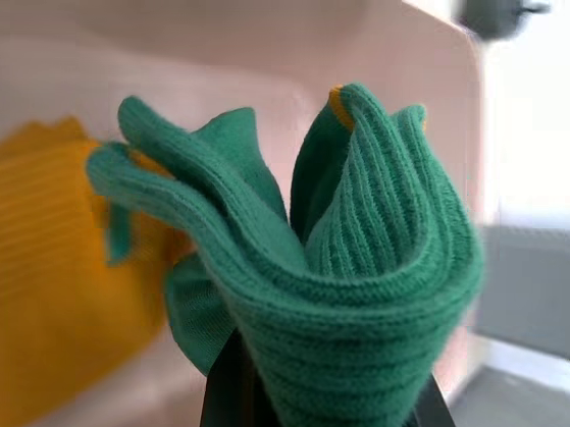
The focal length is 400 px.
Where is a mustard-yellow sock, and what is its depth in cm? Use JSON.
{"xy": [28, 307], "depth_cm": 12.4}
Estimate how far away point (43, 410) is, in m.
0.136
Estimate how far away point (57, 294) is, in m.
0.128
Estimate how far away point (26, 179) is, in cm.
11.5
